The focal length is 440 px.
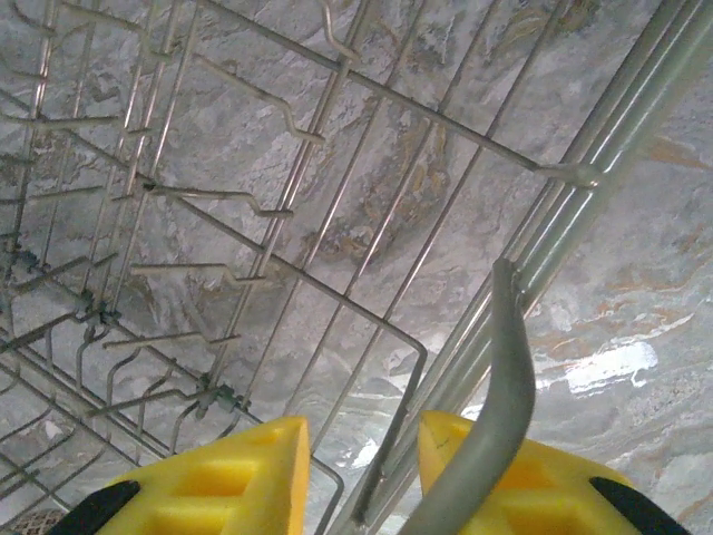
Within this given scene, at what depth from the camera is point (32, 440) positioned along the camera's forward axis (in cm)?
42.4

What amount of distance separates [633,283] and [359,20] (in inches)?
8.14

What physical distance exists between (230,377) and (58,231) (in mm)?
187

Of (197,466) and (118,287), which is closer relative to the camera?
(197,466)

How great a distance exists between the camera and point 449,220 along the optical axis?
9.90 inches

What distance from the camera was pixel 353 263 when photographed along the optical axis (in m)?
0.277

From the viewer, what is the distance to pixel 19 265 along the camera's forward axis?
37.1 cm

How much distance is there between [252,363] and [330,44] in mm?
220

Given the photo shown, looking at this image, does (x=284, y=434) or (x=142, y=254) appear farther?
(x=142, y=254)

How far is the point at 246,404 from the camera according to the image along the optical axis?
0.328 meters

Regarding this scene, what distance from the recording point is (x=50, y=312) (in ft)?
1.232

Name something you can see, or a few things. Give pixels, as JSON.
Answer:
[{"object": "curved grey rail", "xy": [506, 369]}]

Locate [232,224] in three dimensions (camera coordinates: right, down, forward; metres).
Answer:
(-0.086, -0.030, 0.298)

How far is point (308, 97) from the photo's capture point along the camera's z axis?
0.262 m

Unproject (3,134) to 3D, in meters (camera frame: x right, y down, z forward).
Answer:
(-0.285, -0.108, 0.347)

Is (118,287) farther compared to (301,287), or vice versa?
(118,287)

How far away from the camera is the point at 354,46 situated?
0.808 ft

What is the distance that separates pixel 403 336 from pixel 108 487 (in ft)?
0.734
